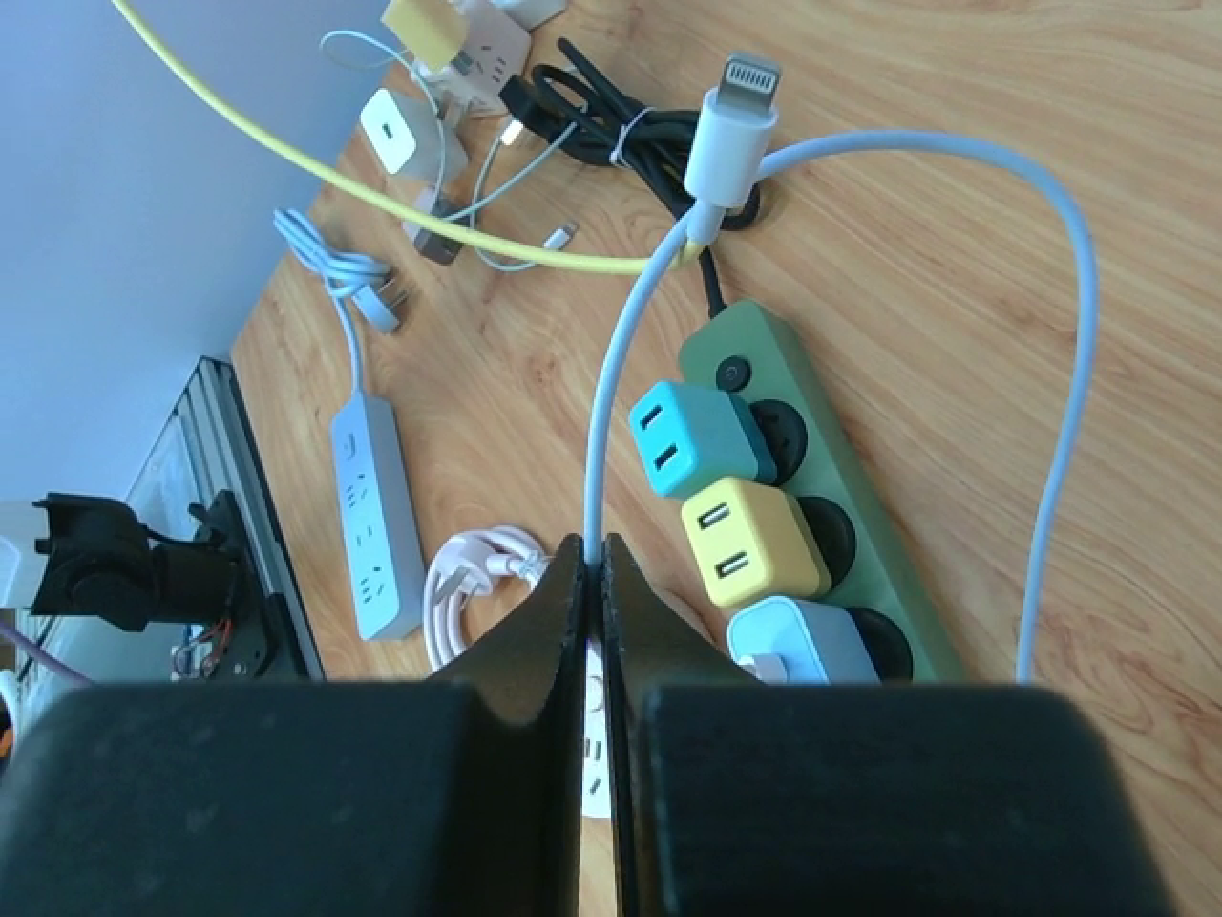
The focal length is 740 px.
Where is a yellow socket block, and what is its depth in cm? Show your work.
Position in the image: (749, 533)
Edge pixels: (733, 479), (771, 595)
Span in the image = sqrt((771 - 733)^2 + (595 - 479)^2) = 122 px
Actual span: about 4.0 cm
Distance from the camera = focal length * actual span / span in the image = 740 * 4.0 / 122 = 24.3 cm
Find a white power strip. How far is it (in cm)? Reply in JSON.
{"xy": [371, 476], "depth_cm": 48.4}
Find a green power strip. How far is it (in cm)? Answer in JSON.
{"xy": [749, 354], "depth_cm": 30.9}
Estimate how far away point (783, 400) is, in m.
0.29
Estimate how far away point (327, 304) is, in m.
0.65
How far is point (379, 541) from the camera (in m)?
0.46
